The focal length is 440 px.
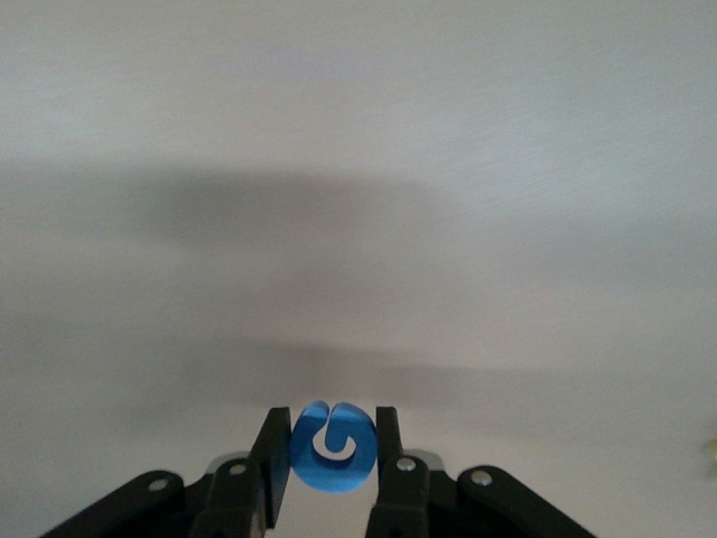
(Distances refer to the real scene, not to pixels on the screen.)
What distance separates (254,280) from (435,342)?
3.56 inches

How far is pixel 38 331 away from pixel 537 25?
27.0 centimetres

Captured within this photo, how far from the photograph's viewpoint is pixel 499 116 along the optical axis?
0.186m

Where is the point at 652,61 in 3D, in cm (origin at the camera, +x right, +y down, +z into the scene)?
(12.2, -8.8, 18.0)

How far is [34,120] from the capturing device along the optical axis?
192 mm

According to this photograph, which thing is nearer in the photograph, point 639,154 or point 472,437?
point 639,154

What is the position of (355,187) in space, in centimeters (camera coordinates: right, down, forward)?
(-0.2, -3.7, 19.4)

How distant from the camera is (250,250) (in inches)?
7.92

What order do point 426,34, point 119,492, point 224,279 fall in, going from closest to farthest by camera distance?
point 119,492
point 426,34
point 224,279

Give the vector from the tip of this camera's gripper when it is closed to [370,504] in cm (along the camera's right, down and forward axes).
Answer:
(1.6, 6.3, 6.2)

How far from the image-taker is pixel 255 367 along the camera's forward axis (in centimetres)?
21.3

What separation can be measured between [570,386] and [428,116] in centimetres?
14.5

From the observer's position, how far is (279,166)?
193 millimetres

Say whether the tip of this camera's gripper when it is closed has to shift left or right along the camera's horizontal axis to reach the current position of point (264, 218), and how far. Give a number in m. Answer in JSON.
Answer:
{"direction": "left", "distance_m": 0.033}

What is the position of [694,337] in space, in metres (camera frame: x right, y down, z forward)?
(0.158, 0.032, 0.203)

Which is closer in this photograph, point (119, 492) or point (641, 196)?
point (119, 492)

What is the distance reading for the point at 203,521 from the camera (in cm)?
8.8

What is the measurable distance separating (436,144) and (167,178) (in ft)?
0.399

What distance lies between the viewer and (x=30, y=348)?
214 mm

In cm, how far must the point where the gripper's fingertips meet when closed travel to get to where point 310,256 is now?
7.7

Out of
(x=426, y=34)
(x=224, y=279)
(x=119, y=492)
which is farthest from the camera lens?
(x=224, y=279)

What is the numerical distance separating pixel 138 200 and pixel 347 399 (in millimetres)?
137

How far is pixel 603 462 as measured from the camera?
8.57 inches

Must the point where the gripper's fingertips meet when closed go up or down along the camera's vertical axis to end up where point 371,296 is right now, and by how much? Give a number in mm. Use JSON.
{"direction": "up", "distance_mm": 48}

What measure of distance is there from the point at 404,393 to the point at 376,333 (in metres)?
0.034

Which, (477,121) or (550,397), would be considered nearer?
(477,121)

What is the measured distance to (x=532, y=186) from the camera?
0.192 metres
